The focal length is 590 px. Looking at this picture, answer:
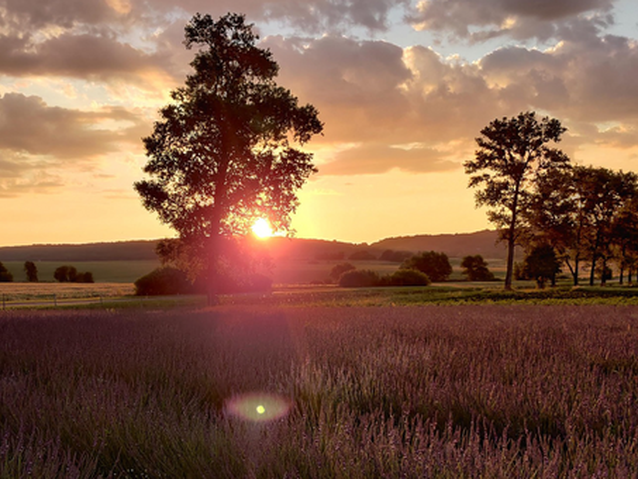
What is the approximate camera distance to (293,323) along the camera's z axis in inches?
387

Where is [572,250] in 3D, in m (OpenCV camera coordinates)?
(18.50, 0.78, 46.12)

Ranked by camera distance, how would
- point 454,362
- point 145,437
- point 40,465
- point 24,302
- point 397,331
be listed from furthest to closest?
point 24,302 > point 397,331 > point 454,362 > point 145,437 > point 40,465

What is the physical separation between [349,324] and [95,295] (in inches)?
1630

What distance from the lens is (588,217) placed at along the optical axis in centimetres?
4658

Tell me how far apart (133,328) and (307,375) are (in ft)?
15.7

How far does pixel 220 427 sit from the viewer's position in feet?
10.8

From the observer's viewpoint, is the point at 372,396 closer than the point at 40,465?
No

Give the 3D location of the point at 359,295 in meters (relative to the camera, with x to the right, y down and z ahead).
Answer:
(2.57, 3.60, 39.03)

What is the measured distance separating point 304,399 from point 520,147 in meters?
36.1

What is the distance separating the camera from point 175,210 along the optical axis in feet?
78.3

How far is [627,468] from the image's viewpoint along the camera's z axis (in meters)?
2.53

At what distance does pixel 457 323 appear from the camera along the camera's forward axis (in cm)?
979

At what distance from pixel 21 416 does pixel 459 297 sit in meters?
30.7

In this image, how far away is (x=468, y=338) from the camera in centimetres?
754

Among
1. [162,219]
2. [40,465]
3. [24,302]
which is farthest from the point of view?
[24,302]

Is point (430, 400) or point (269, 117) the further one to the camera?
point (269, 117)

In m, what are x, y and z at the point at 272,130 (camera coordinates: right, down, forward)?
(-1.93, -4.47, 24.25)

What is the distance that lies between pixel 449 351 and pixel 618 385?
216cm

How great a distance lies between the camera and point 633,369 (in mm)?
5952

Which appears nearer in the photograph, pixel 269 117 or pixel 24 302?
pixel 269 117

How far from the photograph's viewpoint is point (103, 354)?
6123 mm

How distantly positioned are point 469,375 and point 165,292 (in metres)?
47.9
